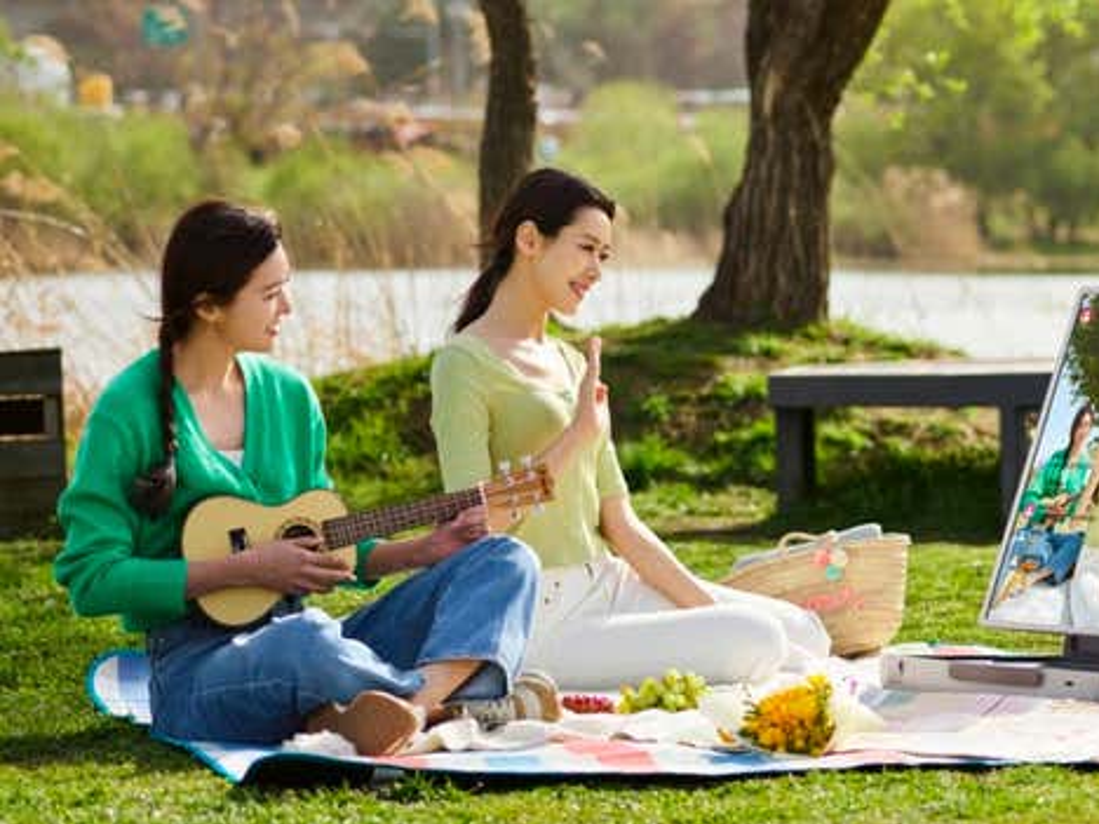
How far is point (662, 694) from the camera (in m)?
8.72
